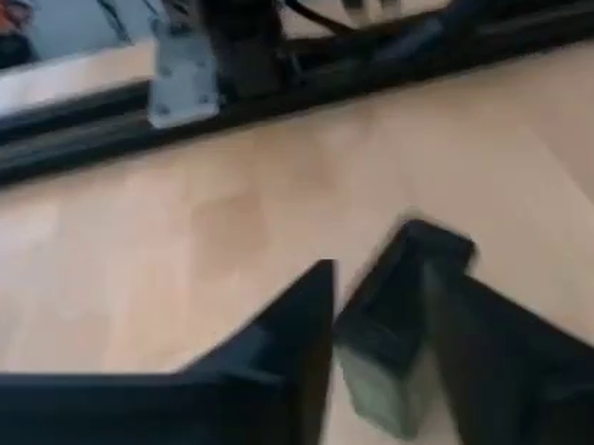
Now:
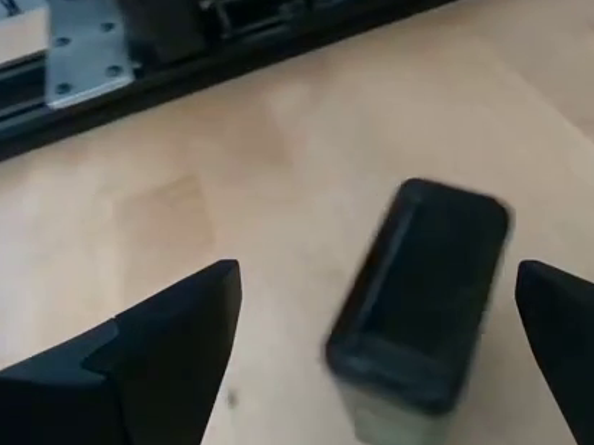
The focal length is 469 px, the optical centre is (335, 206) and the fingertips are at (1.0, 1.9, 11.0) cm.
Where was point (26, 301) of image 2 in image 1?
[119, 275]
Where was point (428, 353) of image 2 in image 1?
[397, 333]
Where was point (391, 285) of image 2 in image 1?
[384, 287]
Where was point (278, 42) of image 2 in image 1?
[337, 90]
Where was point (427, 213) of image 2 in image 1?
[416, 243]
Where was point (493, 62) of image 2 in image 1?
[518, 124]
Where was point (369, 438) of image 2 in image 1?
[360, 405]
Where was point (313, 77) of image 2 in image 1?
[362, 121]
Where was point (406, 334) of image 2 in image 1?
[389, 320]
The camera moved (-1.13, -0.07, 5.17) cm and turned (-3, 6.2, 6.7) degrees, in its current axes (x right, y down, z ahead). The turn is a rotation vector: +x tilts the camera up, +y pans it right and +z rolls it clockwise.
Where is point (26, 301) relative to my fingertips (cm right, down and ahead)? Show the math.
Same point in image 1: (119, 275)
Lens distortion: small
With the camera's turn undone = (119, 275) rotated by (3, -6.2, -6.7) degrees = (65, 282)
Parallax in x = 65 - 26 = 39 px
Pixels from centre = 65 - 335 = -270 px
Depth = (focal length * move right - pixels from centre * move ahead) / parallax = (469 * (-1.13) - (-270) * 5.17) / 39 = (-529.97 - (-1395.9)) / 39 = 865.93 / 39 = 22.2 cm
Right of the camera ~ -14.8 cm
Down from the camera ~ 4.6 cm
Offset = (right, down, depth) - fingertips = (-14.8, 4.6, 22.2) - (1.0, 1.9, 11.0) = (-15.8, 2.7, 11.2) cm
Is that point where the fingertips would close? no
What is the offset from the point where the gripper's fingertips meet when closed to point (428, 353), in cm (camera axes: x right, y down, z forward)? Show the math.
Same point in image 1: (397, 333)
Lens distortion: small
With the camera's turn undone = (397, 333) rotated by (3, -6.2, -6.7) degrees = (358, 301)
Parallax in x = 358 - 428 = -70 px
Pixels from centre = 358 - 335 = 23 px
Depth = (focal length * move right - pixels from centre * move ahead) / parallax = (469 * (-1.13) - 23 * 5.17) / (-70) = (-529.97 - 118.91) / (-70) = -648.88 / (-70) = 9.3 cm
Right of the camera = (x - centre x) * depth / focal length = (428 - 335) * 9.3 / 469 = 1.8 cm
Down from the camera = (y - centre y) * depth / focal length = (353 - 206) * 9.3 / 469 = 2.9 cm
Offset = (right, down, depth) - fingertips = (1.8, 2.9, 9.3) - (1.0, 1.9, 11.0) = (0.8, 1.0, -1.7) cm
Is that point where the fingertips would close? yes
